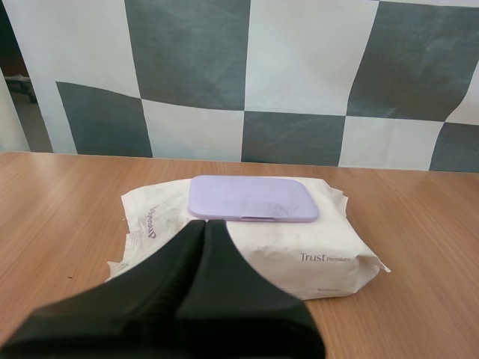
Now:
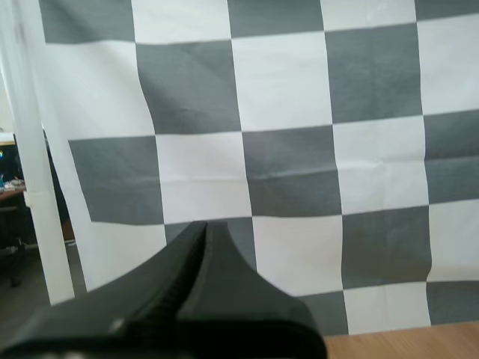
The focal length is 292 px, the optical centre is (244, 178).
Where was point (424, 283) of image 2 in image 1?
[442, 123]
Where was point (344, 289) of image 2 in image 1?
[347, 115]
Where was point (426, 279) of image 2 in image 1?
[445, 119]
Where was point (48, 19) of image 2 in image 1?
out of view
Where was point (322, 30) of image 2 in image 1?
out of view
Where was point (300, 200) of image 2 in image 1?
out of view
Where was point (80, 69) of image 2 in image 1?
out of view
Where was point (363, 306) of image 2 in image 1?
[363, 138]
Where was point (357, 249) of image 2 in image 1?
[380, 62]
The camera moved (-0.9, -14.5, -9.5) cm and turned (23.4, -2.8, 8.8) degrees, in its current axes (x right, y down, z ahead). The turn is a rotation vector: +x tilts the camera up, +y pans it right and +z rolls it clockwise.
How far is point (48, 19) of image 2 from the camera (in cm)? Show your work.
Match in image 1: out of view, so can't triangulate
Estimated depth ≈ 45.8 cm
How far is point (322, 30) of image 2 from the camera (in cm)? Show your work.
Match in image 1: out of view, so can't triangulate
Estimated depth ≈ 47.4 cm
